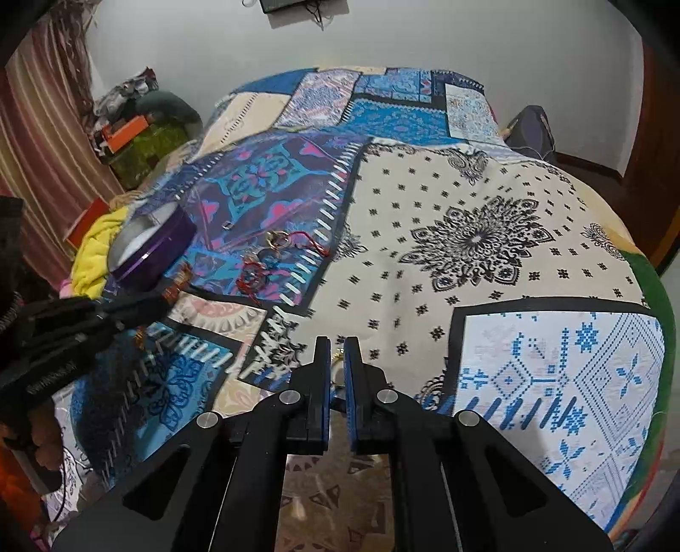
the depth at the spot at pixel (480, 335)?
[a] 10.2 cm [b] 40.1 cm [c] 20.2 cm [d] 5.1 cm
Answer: [a]
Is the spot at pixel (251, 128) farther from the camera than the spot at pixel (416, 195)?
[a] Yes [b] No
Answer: [a]
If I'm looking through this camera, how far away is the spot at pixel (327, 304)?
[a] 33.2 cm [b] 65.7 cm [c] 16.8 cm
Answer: [c]
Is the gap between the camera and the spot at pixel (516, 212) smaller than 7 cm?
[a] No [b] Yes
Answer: [a]
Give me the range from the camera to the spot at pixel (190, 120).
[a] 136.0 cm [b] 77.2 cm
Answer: [a]
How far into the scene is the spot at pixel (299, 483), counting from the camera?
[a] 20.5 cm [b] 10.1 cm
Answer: [b]
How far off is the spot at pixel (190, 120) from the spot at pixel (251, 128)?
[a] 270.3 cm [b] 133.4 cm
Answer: [b]
